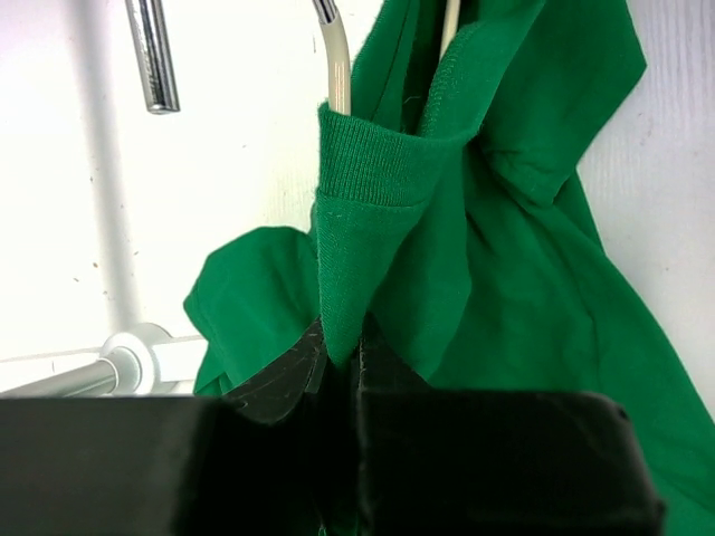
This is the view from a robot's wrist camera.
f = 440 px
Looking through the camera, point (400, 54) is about 128mm away.
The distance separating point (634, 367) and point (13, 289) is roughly 498mm.
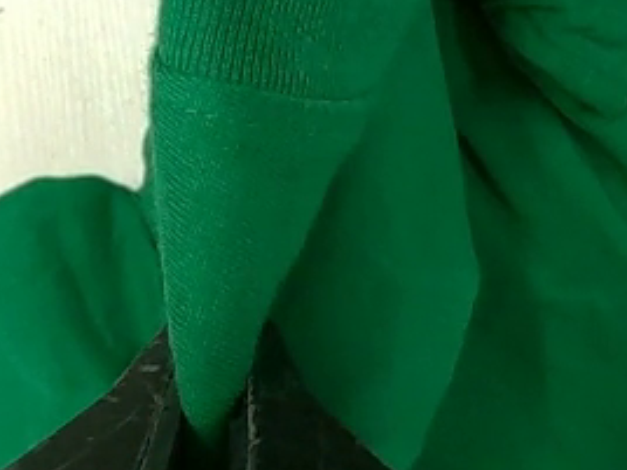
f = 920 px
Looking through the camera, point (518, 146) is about 254mm away.
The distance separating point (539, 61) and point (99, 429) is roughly 173mm.
